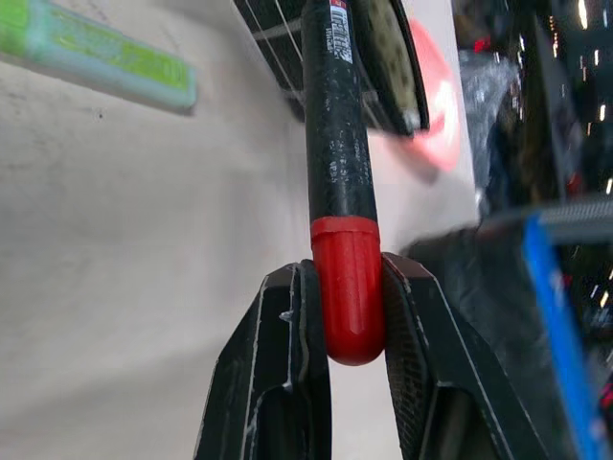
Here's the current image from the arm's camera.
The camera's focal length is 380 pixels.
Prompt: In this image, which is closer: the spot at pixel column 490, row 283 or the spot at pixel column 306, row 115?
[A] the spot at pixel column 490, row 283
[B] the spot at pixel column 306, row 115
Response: B

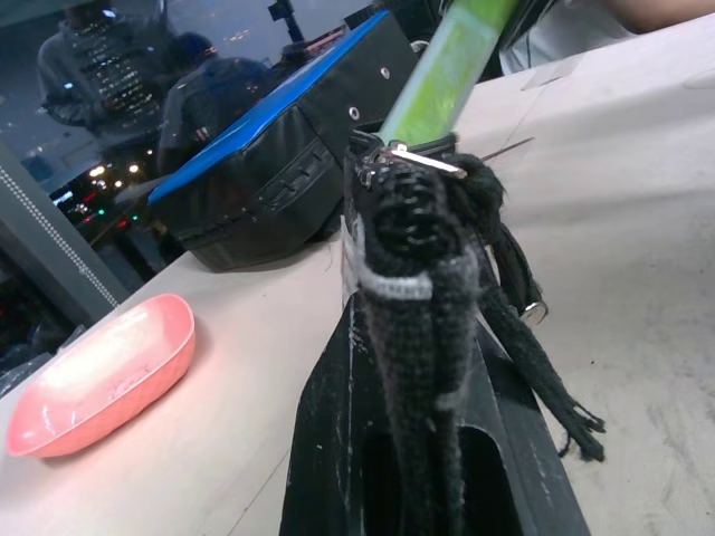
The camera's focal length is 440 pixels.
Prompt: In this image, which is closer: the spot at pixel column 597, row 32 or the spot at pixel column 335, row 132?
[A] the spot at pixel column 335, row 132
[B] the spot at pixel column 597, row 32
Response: A

